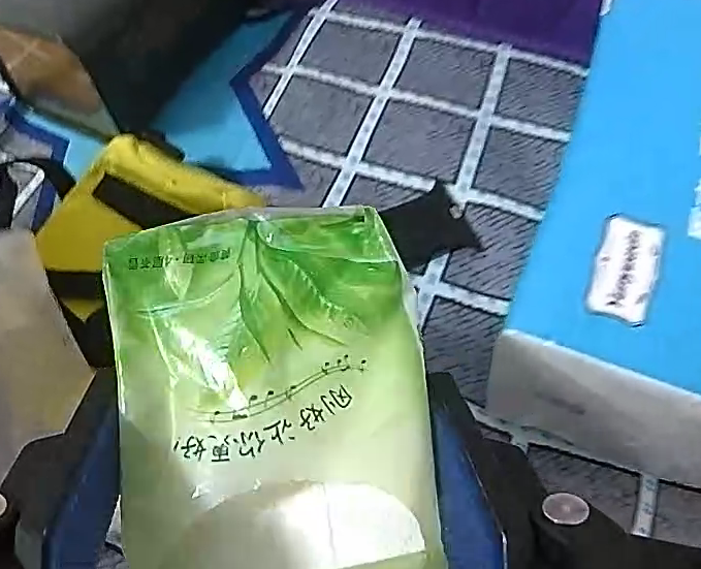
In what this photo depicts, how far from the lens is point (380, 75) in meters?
0.258

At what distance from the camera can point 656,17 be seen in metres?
0.186

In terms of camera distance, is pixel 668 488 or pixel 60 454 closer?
pixel 60 454

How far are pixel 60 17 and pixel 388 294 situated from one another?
18.0cm

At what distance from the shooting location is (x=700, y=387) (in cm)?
12.8

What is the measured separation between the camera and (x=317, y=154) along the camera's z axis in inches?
9.50

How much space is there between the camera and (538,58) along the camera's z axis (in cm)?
25.6

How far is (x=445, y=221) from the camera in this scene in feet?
0.724

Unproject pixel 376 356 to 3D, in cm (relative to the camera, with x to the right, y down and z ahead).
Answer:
(0.5, 1.3, 11.0)

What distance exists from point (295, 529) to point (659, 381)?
0.086m

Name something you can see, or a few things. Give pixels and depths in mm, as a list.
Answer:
- bed (451, 114): 246 mm
- green tissue pack (273, 409): 104 mm

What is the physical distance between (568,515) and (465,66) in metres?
0.217

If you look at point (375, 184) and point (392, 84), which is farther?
point (392, 84)

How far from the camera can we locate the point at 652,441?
0.498 feet

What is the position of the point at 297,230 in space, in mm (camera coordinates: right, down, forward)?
(-10, -10, 118)

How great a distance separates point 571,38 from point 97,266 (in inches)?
8.25

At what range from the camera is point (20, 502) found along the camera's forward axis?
76 mm
